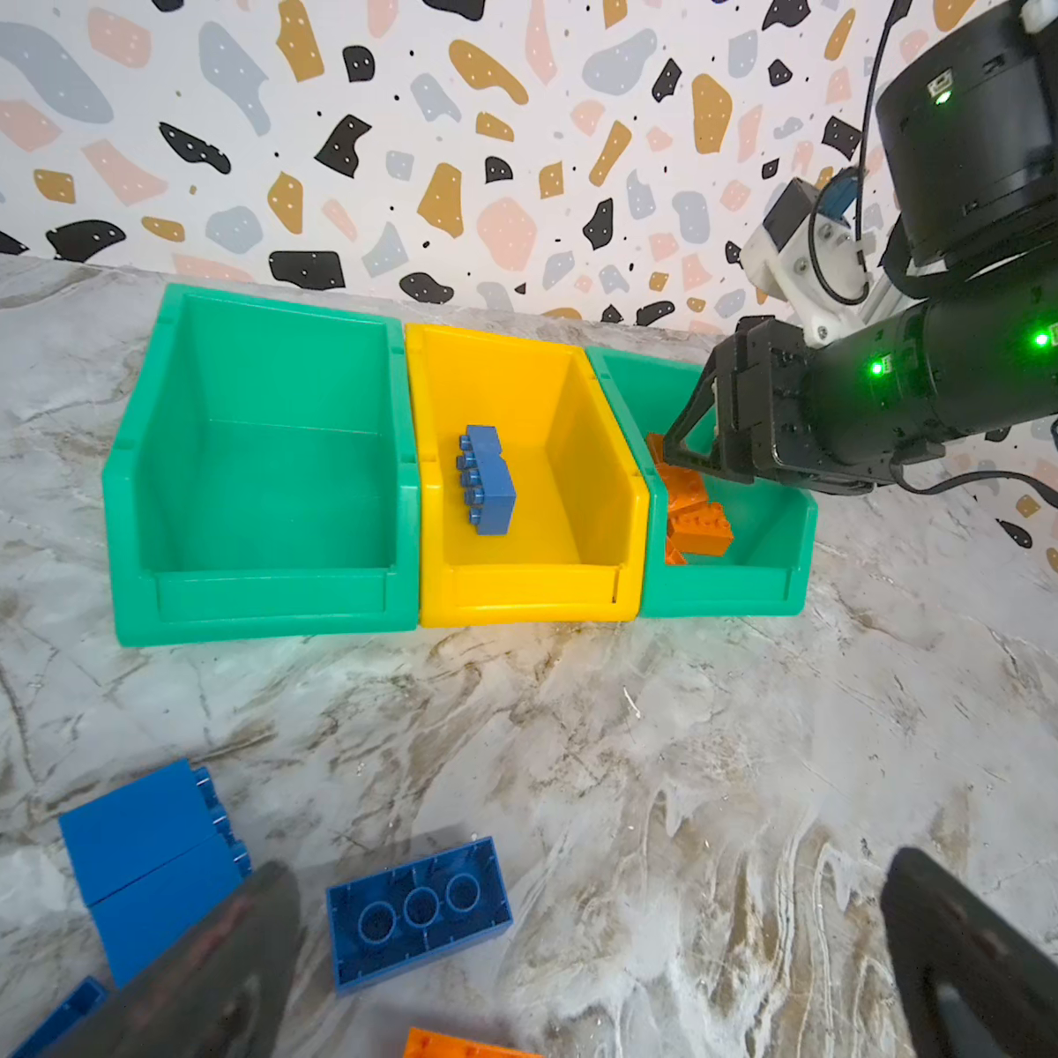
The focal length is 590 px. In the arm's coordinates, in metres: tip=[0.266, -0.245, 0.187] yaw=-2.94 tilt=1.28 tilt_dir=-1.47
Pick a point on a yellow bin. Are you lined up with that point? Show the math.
Yellow bin: pixel (532, 597)
Going straight down, the gripper lands at: (435, 1053)
Offset right in the picture ~ 0.012 m
Offset up in the picture ~ 0.169 m
Picture right, in the arm's axes = (cos(yaw), sin(yaw)) = (cos(-2.94), sin(-2.94)) = (-0.980, -0.200)
Picture up, in the arm's axes = (-sin(yaw), cos(yaw)) = (0.200, -0.980)
Move = offset right * picture right + offset up * picture up = 0.012 * (-0.980, -0.200) + 0.169 * (0.200, -0.980) = (0.022, -0.168) m
Target = tip + move = (0.266, -0.245) + (0.022, -0.168) = (0.288, -0.413) m
Distance to move = sqrt(0.022**2 + (-0.168)**2) = 0.169 m
Lined up (within 0.02 m)? 0.169 >= 0.02, so no
